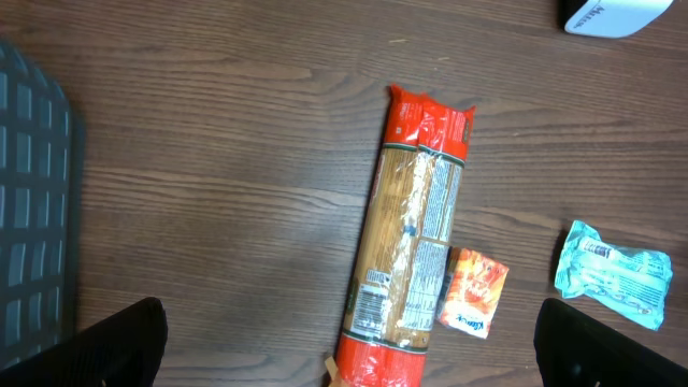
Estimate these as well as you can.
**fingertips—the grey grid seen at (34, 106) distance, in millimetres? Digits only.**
281

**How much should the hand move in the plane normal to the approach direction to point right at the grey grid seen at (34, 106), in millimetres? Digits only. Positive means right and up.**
[-220, 21]

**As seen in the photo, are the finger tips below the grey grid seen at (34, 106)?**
yes

